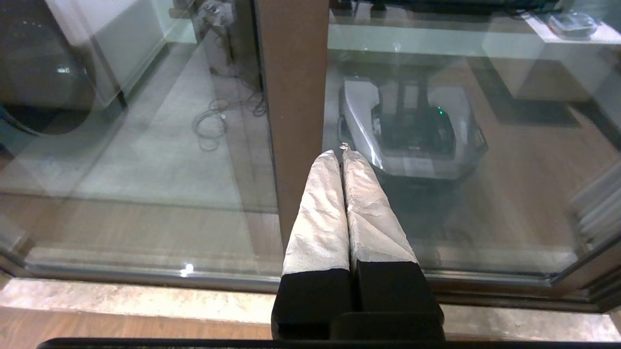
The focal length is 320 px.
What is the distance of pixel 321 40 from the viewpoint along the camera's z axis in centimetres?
16.0

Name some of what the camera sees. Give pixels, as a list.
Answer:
- metal floor track [145,277]
- pale stone sill [121,300]
- brown upright stile [290,97]

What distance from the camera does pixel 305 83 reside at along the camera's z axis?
181mm

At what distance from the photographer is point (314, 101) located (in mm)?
192
